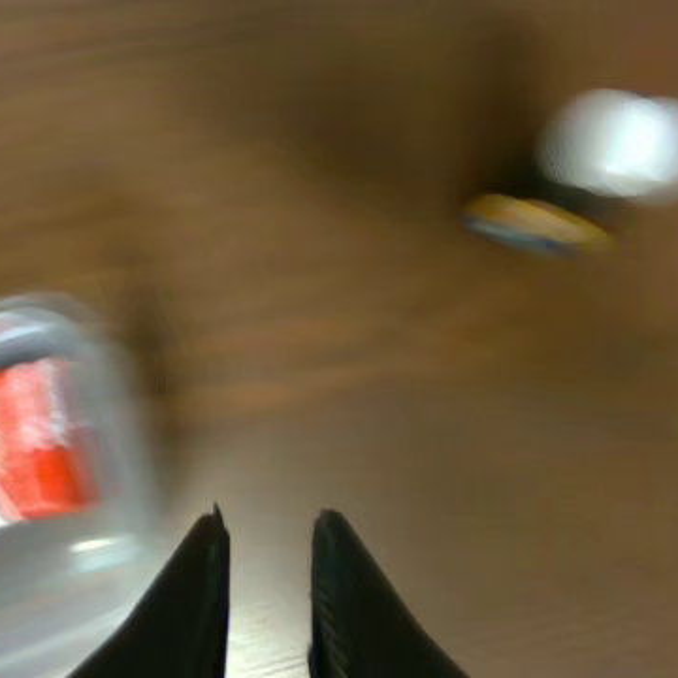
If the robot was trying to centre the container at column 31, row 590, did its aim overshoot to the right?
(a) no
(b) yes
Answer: b
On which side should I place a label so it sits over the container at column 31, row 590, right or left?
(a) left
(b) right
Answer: a
